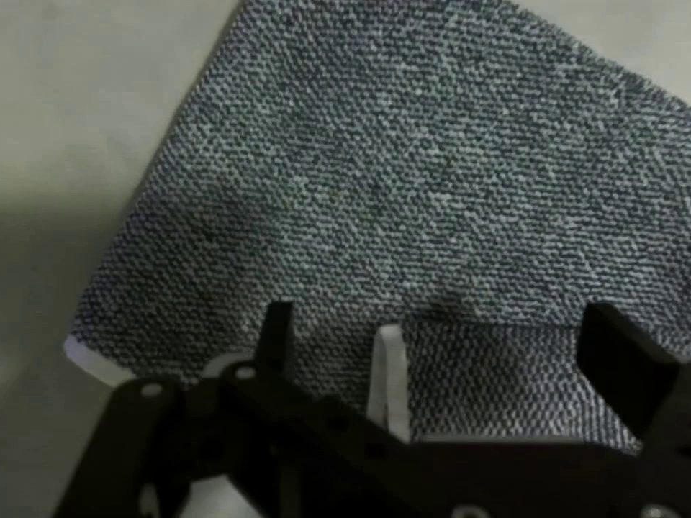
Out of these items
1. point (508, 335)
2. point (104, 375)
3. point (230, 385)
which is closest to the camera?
point (230, 385)

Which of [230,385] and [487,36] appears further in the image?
[487,36]

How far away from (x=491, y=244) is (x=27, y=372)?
0.676 feet

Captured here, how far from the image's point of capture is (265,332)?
136mm

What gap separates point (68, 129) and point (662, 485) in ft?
0.748

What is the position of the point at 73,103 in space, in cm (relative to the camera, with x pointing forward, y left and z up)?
(21.5, 11.1, 6.3)

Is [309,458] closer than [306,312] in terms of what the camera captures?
Yes

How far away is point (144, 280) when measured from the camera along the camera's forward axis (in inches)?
7.86

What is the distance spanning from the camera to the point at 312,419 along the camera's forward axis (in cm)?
9.2

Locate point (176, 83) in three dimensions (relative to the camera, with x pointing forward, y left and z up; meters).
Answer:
(0.218, 0.070, 0.073)

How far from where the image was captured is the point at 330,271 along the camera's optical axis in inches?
8.36

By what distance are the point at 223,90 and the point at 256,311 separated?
0.294 feet

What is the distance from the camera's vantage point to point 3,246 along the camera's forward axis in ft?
0.715

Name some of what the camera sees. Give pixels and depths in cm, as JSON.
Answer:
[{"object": "towel", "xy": [442, 158], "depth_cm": 21.4}]

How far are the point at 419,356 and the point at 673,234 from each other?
12.2cm

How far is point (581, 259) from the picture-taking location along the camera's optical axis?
222 mm

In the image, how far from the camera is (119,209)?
0.220 metres

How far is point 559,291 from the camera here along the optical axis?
0.223 metres
